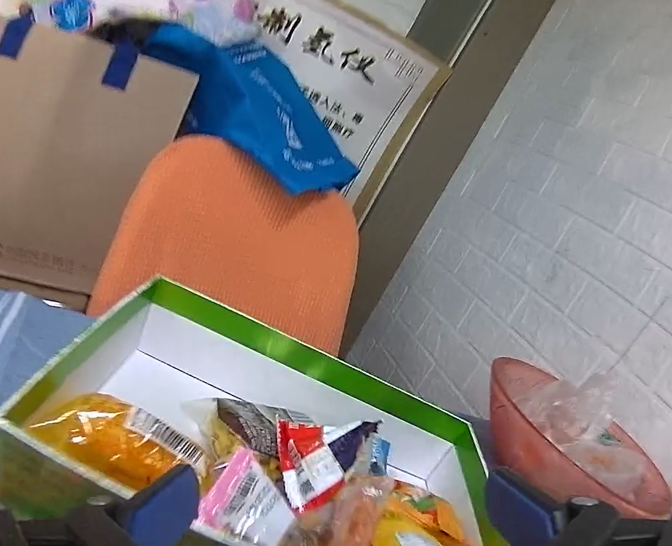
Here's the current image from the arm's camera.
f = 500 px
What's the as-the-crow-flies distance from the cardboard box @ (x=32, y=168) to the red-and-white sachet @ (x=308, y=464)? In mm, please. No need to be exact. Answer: 583 millimeters.
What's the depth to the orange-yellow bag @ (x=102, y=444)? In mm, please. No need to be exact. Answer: 202 millimeters.
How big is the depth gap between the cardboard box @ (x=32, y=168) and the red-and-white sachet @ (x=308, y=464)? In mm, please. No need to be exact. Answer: 341 millimeters.
